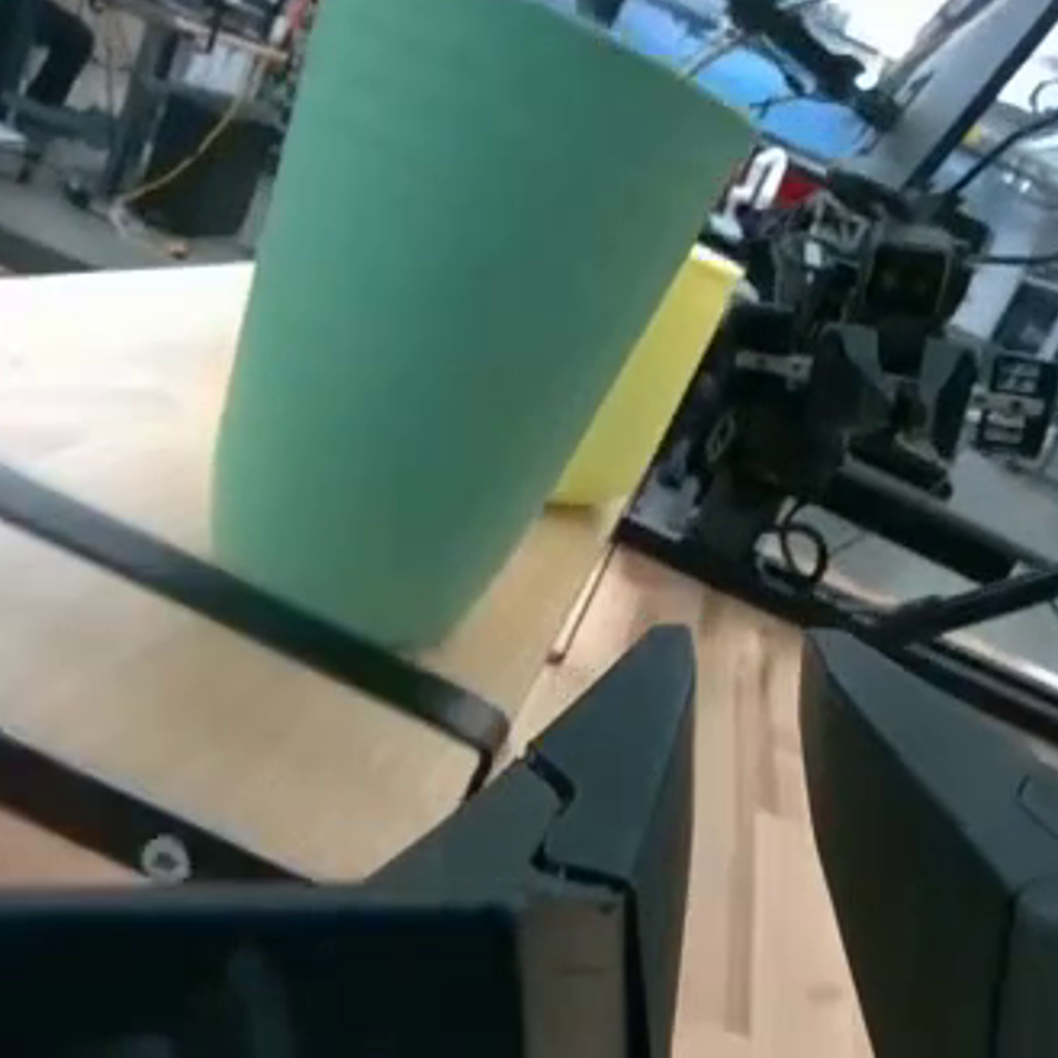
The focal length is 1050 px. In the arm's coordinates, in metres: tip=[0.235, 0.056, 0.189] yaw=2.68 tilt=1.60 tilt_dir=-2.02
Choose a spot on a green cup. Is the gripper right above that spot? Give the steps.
Green cup: at (474, 319)
Where the gripper would land: below the image
Error right in the image ~ -0.049 m
Error up in the image ~ 0.090 m
Image right, in the arm's axes = (cos(yaw), sin(yaw)) = (cos(2.68), sin(2.68)) = (-0.895, 0.445)
Image up, in the arm's axes = (-sin(yaw), cos(yaw)) = (-0.445, -0.895)
Move = error right * image right + error up * image up = -0.049 * (-0.895, 0.445) + 0.090 * (-0.445, -0.895) = (0.004, -0.102) m
New position = tip + move = (0.235, 0.056) + (0.004, -0.102) = (0.239, -0.046) m
Length of the move = sqrt(0.004**2 + (-0.102)**2) = 0.102 m
Lined up (within 0.02 m)? 0.102 >= 0.02, so no
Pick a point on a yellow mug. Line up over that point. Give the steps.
Yellow mug: at (654, 384)
Where the gripper would land: below the image
Error right in the image ~ -0.004 m
Error up in the image ~ 0.225 m
Image right, in the arm's axes = (cos(yaw), sin(yaw)) = (cos(2.68), sin(2.68)) = (-0.895, 0.445)
Image up, in the arm's axes = (-sin(yaw), cos(yaw)) = (-0.445, -0.895)
Move = error right * image right + error up * image up = -0.004 * (-0.895, 0.445) + 0.225 * (-0.445, -0.895) = (-0.097, -0.203) m
New position = tip + move = (0.235, 0.056) + (-0.097, -0.203) = (0.138, -0.147) m
Length of the move = sqrt((-0.097)**2 + (-0.203)**2) = 0.225 m
Already lined up (within 0.02 m)? 0.225 >= 0.02, so no
